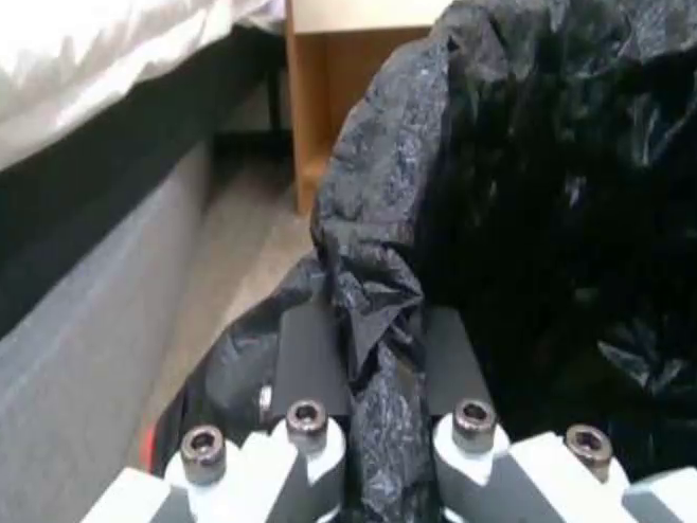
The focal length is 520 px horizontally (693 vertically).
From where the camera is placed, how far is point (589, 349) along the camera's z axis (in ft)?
0.684

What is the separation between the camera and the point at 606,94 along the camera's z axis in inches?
6.67

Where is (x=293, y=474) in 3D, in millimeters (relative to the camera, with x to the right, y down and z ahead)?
(-9, 26, 83)

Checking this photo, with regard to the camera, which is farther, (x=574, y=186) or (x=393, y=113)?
(x=574, y=186)

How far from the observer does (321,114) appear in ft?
3.905

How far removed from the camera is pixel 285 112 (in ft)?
4.360

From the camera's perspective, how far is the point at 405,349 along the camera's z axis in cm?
10.4

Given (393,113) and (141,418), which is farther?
(141,418)

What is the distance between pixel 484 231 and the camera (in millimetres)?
172

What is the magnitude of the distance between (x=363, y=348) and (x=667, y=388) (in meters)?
0.160

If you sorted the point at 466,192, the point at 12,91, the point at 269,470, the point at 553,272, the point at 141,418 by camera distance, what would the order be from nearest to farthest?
the point at 269,470 < the point at 466,192 < the point at 553,272 < the point at 12,91 < the point at 141,418

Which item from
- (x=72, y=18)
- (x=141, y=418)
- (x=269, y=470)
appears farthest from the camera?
(x=141, y=418)

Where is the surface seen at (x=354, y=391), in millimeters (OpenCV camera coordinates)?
(1, 19, 101)

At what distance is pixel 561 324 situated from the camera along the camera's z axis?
20.5cm

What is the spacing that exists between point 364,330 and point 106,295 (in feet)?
1.668

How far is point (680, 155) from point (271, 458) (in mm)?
164

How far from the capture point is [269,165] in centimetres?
130.2

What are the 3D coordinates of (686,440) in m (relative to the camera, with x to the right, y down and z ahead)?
(0.130, 0.052, 0.204)

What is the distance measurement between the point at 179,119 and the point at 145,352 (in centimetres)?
25.4

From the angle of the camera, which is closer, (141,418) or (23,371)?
(23,371)

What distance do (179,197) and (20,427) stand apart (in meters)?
0.443

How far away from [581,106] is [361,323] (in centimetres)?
10.5

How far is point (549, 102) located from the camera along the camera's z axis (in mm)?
164
